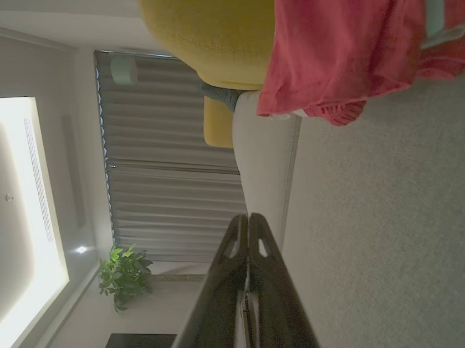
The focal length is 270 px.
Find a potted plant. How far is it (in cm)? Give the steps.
Pixel: (123, 276)
Edges: (100, 290), (146, 259)
Apparent size = sqrt((146 - 100)^2 + (290 - 259)^2) = 55 px
Real size ≈ 71.1 cm
Depth = focal length * real size / apparent size = 270 * 71.1 / 55 = 349.0 cm
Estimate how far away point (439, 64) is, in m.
0.130
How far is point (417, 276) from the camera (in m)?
0.159
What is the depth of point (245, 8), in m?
0.465
